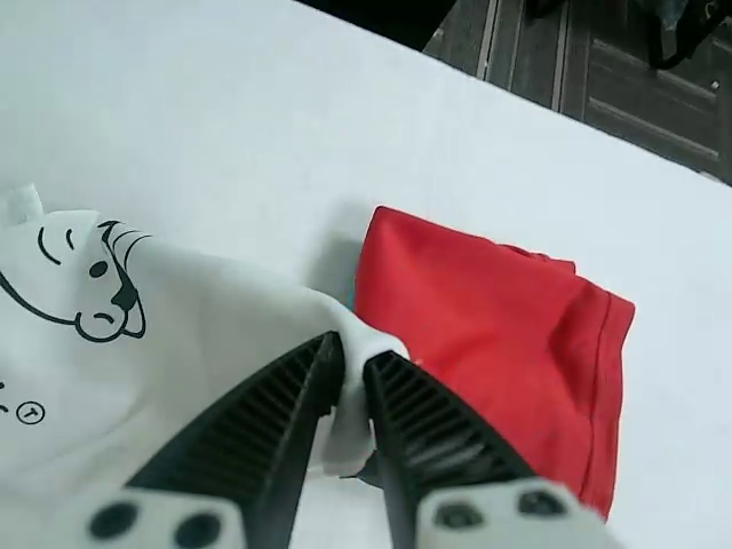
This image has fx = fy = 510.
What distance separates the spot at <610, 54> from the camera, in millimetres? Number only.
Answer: 1712
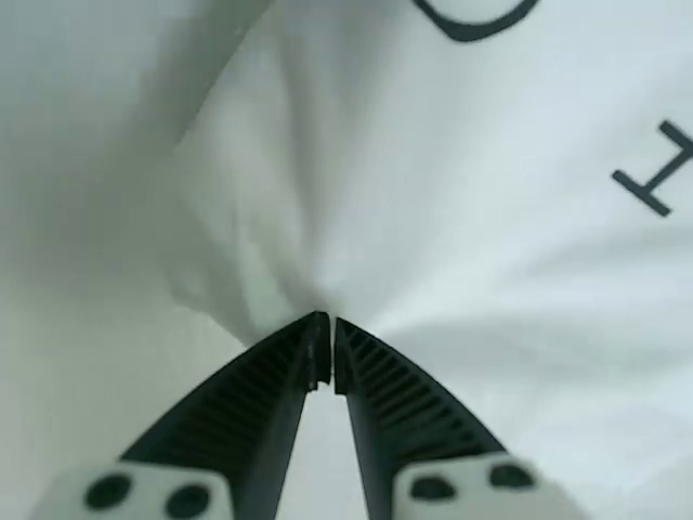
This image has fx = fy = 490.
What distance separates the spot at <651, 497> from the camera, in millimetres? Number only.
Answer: 178
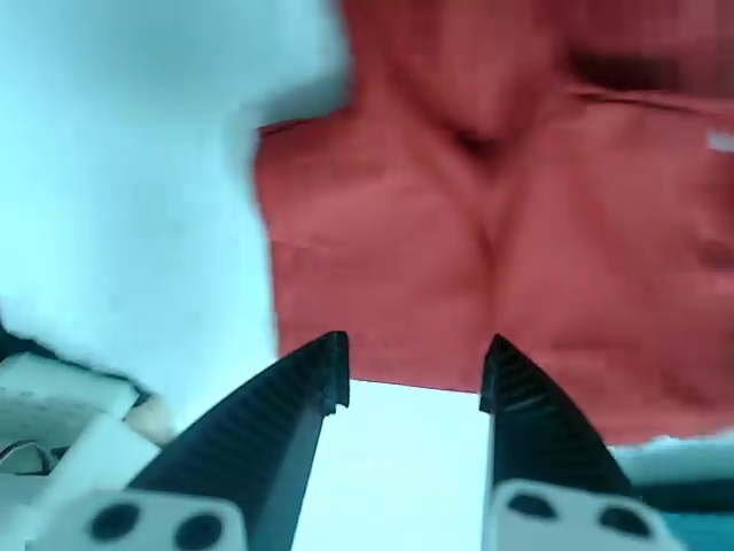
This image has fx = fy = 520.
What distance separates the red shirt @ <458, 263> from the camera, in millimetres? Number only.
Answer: 190
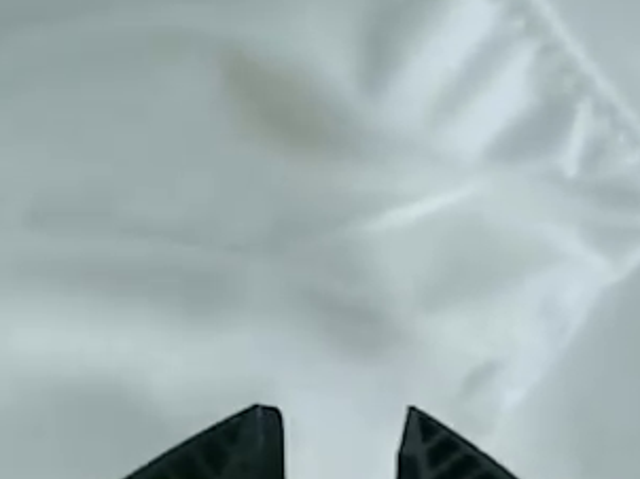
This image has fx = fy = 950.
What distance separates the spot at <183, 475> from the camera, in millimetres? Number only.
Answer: 115
